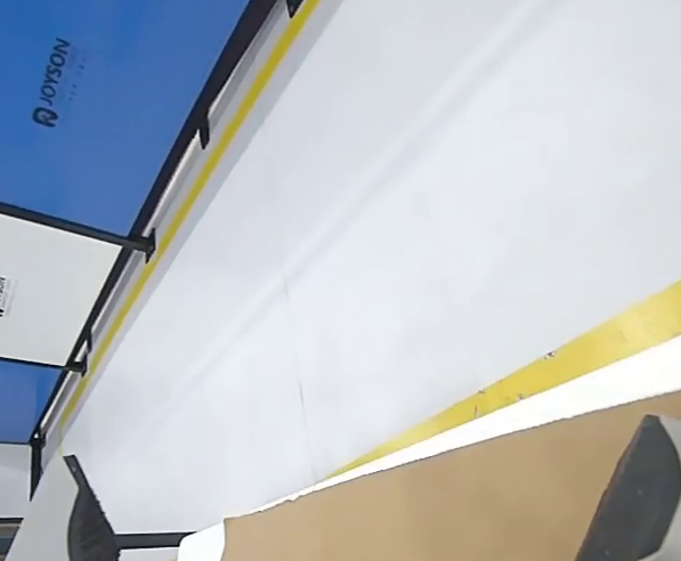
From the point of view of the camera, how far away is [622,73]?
1023 mm

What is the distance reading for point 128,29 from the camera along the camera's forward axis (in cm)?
214.0

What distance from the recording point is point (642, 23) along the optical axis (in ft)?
3.339

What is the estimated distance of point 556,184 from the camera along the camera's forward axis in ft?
3.541

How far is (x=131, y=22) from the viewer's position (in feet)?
6.984

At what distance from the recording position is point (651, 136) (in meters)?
0.937
